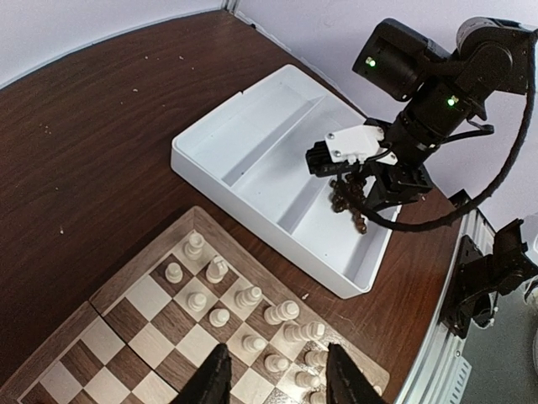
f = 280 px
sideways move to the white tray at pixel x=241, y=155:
left 5 cm
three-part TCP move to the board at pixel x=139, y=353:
left 12 cm, down 10 cm and forward 7 cm
